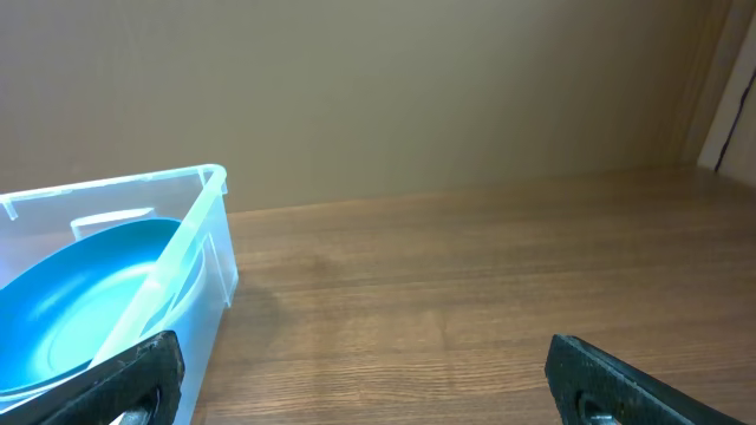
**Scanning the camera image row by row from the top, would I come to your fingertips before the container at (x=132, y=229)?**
no

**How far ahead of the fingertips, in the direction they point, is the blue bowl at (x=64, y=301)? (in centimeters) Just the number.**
23.9

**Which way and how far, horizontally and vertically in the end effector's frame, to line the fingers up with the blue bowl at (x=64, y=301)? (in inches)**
12.5 left, 6.8 down

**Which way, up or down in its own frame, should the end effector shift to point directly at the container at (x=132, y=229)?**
down

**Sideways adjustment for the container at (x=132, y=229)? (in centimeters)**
27.1 left

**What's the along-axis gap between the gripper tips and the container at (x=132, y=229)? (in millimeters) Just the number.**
302

